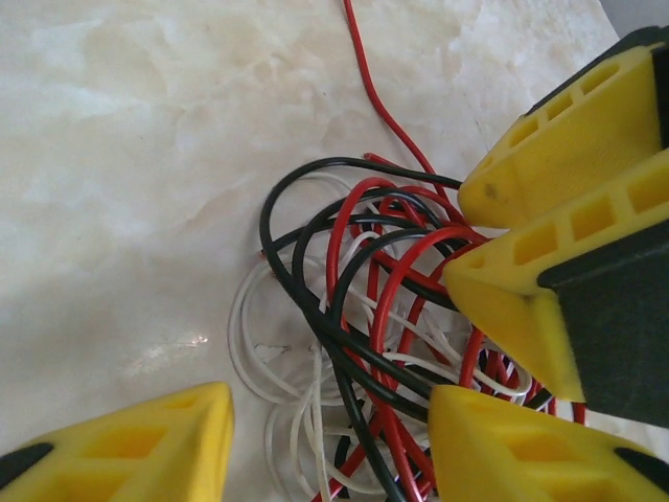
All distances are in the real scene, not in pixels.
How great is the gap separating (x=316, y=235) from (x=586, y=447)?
98 millimetres

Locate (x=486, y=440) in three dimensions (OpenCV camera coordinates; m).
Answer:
(0.026, 0.030, 0.067)

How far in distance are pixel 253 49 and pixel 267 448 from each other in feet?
0.447

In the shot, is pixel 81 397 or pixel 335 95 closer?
pixel 81 397

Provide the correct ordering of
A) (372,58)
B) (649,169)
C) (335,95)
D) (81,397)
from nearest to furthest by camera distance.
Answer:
(649,169) < (81,397) < (335,95) < (372,58)

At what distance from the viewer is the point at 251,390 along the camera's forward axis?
0.381 ft

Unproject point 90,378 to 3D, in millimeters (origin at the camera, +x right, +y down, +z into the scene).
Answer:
(-56, 29, 97)

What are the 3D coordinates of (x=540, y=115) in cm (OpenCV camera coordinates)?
(6.7, -4.3, 12.7)

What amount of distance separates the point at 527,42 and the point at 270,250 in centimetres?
27.3

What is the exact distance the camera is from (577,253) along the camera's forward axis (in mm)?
72

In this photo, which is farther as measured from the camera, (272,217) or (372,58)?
(372,58)

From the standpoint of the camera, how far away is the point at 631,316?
0.225ft

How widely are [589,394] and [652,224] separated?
0.039 metres

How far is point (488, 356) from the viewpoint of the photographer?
14.9 cm

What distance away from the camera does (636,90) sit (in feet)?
0.344

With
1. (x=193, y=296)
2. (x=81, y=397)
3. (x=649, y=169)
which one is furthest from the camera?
(x=193, y=296)

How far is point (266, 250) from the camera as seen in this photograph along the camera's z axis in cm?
12.1

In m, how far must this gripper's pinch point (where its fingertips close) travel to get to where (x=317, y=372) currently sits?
0.029

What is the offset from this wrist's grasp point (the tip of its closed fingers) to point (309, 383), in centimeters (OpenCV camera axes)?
(-0.6, 0.5, 3.2)

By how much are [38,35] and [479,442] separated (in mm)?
147

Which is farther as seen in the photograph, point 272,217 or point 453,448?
point 272,217

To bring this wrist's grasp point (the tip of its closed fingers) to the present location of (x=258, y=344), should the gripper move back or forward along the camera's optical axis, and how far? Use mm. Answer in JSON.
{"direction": "forward", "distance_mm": 27}

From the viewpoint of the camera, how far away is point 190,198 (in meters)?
0.123

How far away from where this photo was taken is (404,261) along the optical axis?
112mm

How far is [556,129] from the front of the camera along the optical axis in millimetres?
116

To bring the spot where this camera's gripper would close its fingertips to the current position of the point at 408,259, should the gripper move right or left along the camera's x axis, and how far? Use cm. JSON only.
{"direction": "right", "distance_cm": 2.1}

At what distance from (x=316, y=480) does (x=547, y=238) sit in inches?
3.56
